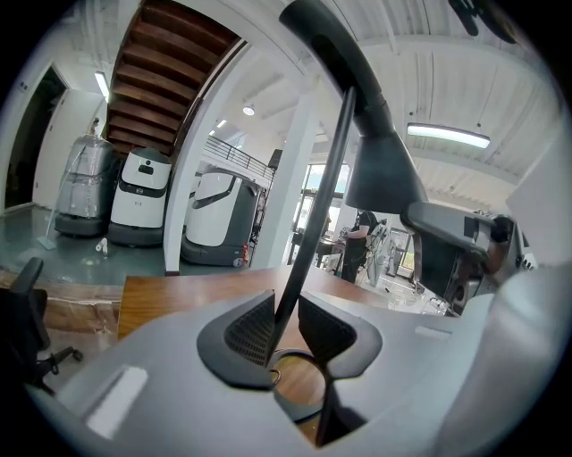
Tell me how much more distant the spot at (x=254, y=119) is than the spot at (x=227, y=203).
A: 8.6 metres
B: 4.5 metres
B
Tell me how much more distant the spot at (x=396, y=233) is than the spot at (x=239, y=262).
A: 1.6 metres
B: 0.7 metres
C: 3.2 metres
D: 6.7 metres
C
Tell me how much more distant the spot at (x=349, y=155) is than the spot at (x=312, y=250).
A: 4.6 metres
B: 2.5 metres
B
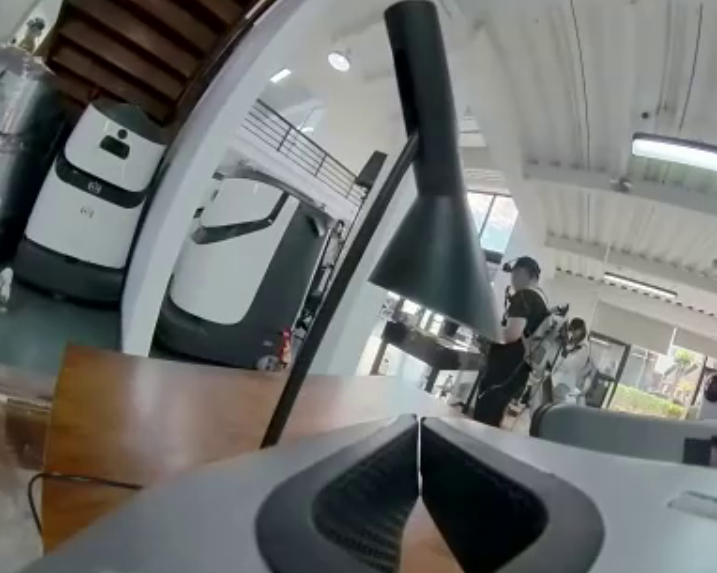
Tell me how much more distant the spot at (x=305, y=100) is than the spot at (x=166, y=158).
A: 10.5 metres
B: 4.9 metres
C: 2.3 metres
B
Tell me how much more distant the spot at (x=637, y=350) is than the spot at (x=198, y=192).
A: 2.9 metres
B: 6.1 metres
A
